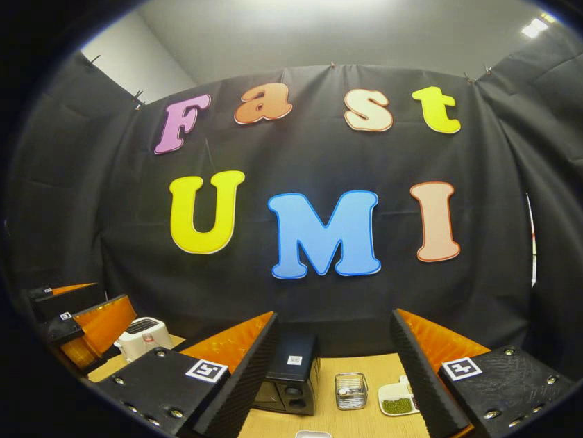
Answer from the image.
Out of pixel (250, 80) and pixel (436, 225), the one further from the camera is pixel (250, 80).
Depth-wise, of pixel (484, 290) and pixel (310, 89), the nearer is pixel (484, 290).
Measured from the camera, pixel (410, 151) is 24.7 inches away.
